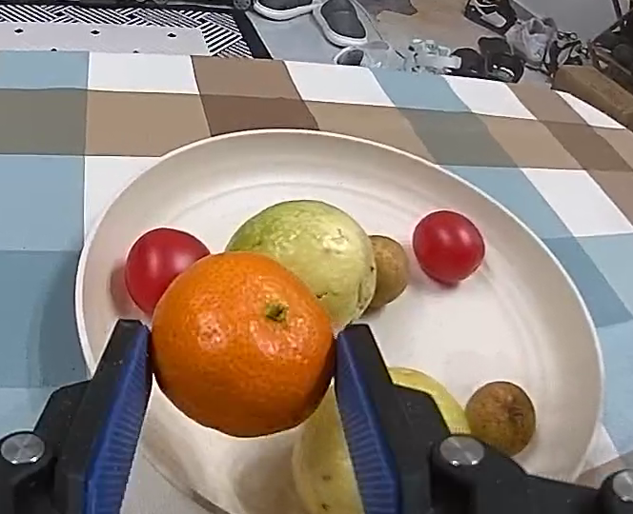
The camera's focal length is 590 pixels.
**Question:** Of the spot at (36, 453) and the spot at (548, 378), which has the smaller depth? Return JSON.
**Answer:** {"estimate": "spot at (36, 453)"}

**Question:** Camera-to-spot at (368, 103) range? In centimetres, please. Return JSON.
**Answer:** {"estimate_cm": 42.2}

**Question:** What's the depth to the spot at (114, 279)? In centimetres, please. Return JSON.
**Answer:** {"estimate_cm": 22.1}

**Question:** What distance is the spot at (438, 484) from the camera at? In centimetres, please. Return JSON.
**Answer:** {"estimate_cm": 7.8}

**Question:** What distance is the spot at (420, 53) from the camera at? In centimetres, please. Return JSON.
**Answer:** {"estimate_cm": 196.7}

